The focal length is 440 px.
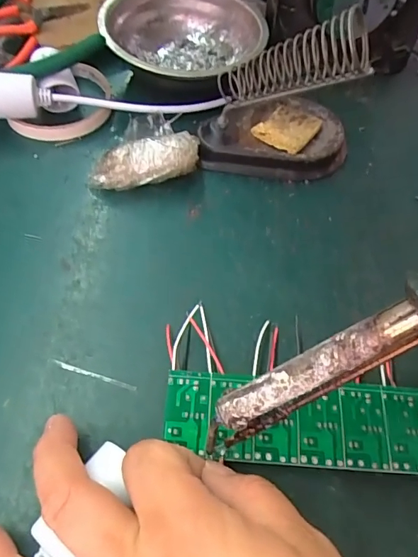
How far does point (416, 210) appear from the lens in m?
0.30

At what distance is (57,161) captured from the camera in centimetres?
30.6

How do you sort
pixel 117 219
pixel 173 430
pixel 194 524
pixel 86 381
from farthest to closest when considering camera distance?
pixel 117 219
pixel 86 381
pixel 173 430
pixel 194 524

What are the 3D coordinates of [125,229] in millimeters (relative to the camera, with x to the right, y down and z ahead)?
(-51, -30, 274)

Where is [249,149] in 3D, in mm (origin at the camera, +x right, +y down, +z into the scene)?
(27, -88, 301)

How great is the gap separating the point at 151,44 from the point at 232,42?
0.229ft

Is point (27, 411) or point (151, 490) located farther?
point (27, 411)

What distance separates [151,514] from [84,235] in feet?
0.56

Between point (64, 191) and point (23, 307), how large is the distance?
88 mm

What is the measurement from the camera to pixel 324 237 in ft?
0.93

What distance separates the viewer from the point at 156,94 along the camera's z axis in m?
0.35

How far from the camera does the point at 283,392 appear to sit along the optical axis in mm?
162

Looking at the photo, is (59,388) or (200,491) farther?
(59,388)

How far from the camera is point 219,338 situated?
0.772 ft

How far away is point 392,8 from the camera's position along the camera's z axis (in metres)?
0.34

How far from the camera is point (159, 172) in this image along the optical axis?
282mm

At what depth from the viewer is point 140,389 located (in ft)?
0.72

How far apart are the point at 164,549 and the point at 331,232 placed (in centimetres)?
20.8

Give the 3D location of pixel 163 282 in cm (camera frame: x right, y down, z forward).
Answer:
(-2.6, 0.2, 25.5)

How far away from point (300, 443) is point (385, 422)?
4.2 cm

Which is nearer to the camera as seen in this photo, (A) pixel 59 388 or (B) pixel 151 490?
(B) pixel 151 490

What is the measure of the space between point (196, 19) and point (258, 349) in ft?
1.02

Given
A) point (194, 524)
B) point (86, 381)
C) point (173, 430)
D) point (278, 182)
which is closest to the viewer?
point (194, 524)
